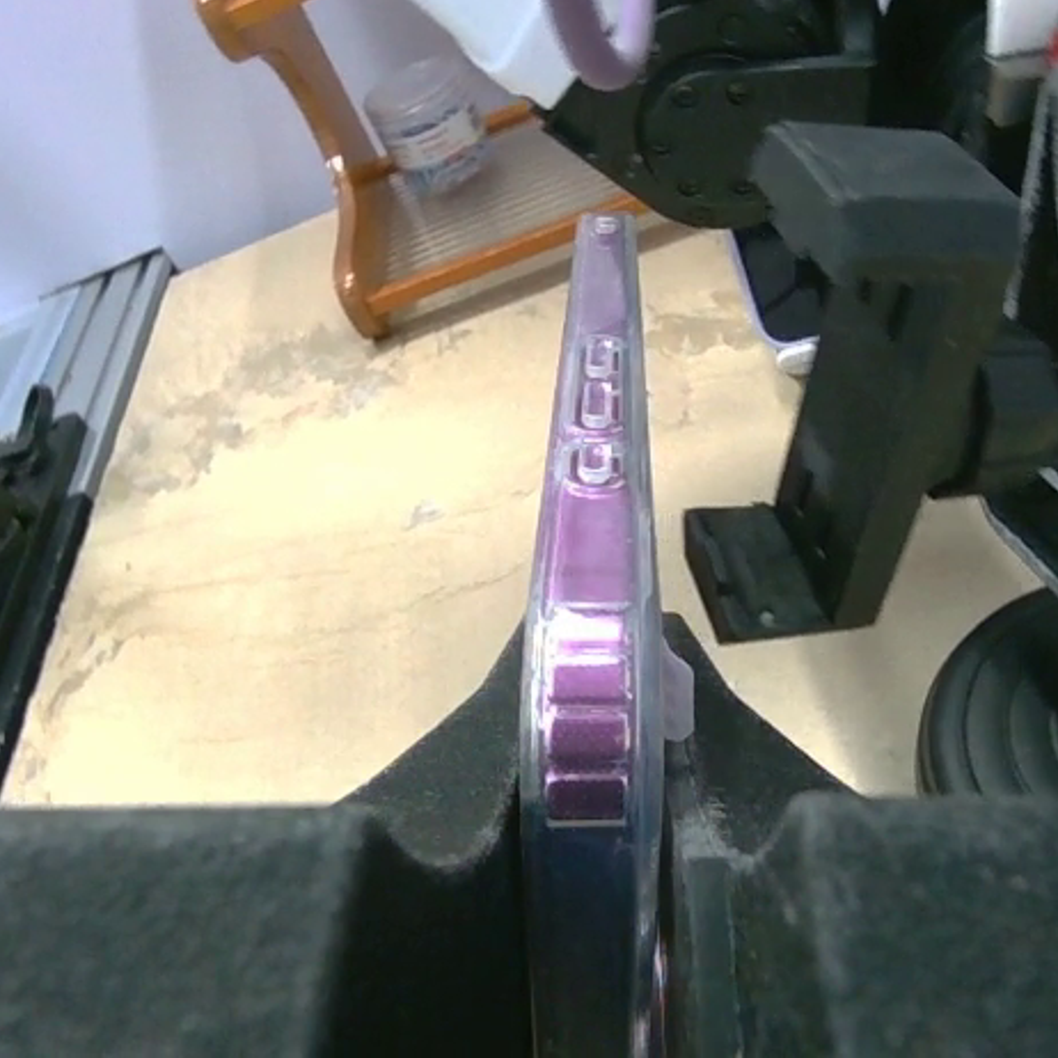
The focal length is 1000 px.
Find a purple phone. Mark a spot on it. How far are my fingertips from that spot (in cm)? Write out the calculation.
Where the fingertips would meet: at (607, 626), depth ≈ 15.0 cm
Purple phone: at (589, 727), depth ≈ 7.8 cm
Ahead = object depth − fingertip depth = 7.8 − 15.0 = -7.2 cm
Right of the fingertips ≈ -0.1 cm
Down from the fingertips ≈ 0.1 cm
Distance = √(ahead² + right² + down²) = √((-7.2)² + (-0.1)² + 0.1²) = 7.2 cm
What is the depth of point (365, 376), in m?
0.498
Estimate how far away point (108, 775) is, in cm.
36.4
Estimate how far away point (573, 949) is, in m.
0.077
